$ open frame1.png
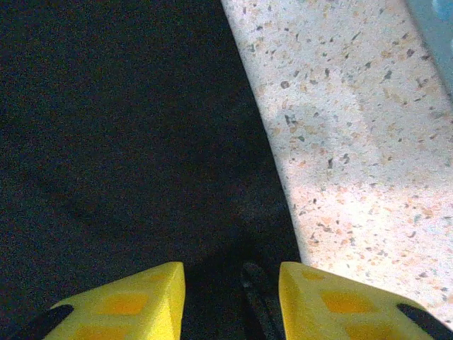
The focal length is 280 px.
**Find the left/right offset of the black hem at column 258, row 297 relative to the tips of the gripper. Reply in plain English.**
The sideways correction needed to align the end effector with the black hem at column 258, row 297 is 14 mm right.

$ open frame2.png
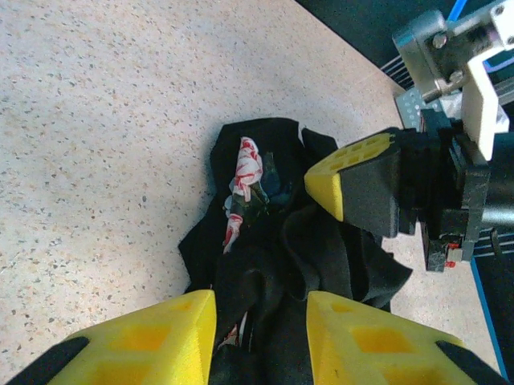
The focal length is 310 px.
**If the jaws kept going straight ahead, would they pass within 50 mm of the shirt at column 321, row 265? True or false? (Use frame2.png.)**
false

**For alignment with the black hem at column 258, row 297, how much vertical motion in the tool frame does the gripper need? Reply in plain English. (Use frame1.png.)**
In the end effector frame, the vertical misalignment between the approach axis and the black hem at column 258, row 297 is 41 mm down.

